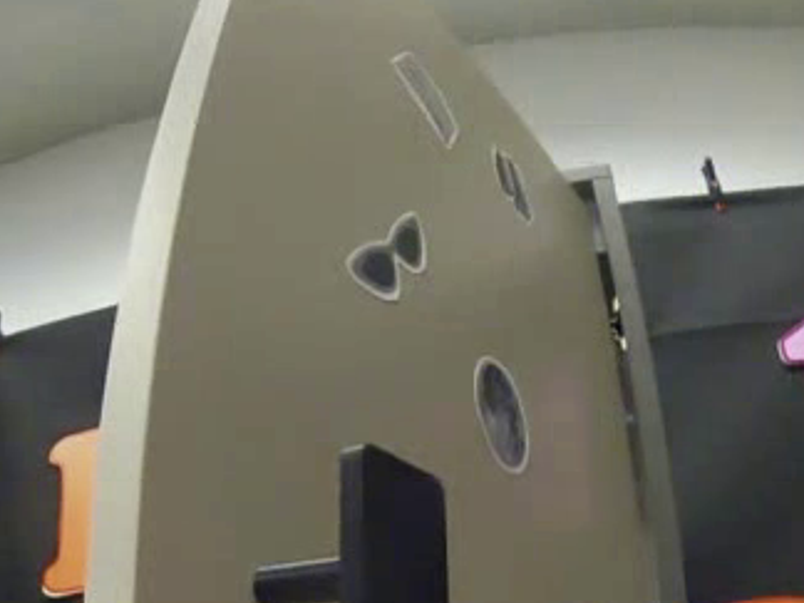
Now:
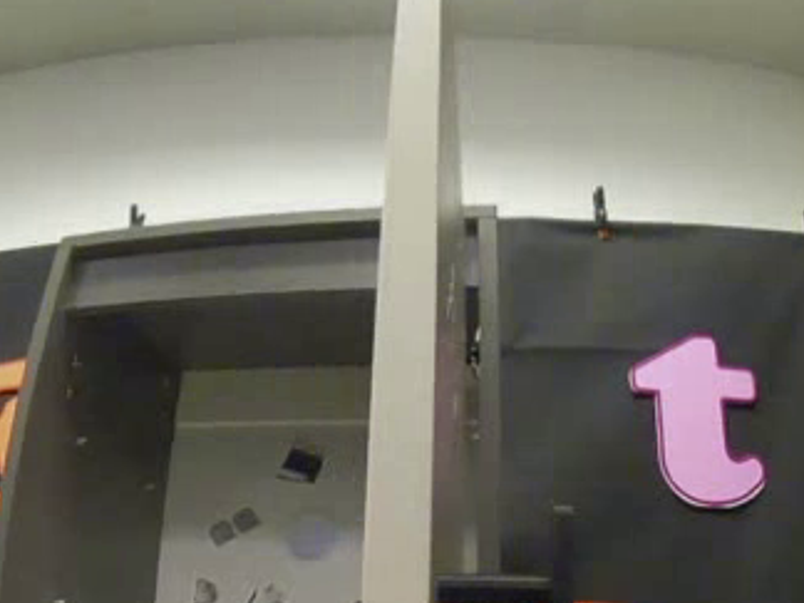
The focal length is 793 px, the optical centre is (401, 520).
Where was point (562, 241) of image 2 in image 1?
[681, 219]
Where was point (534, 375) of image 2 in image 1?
[684, 360]
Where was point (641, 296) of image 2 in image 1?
[774, 264]
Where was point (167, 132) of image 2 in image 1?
hidden
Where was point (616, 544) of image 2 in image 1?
[794, 529]
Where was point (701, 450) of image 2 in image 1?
out of view
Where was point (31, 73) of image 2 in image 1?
[108, 133]
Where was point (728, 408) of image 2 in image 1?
out of view
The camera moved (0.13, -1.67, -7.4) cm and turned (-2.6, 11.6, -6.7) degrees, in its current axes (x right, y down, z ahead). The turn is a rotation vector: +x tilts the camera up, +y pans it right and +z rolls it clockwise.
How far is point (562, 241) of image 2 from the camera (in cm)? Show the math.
Same point in image 1: (681, 219)
Lens distortion: too large to triangulate
Depth by eye ≈ 115.6 cm
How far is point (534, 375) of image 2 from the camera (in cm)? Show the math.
Same point in image 1: (684, 360)
Lens distortion: too large to triangulate
Depth by eye ≈ 108.2 cm
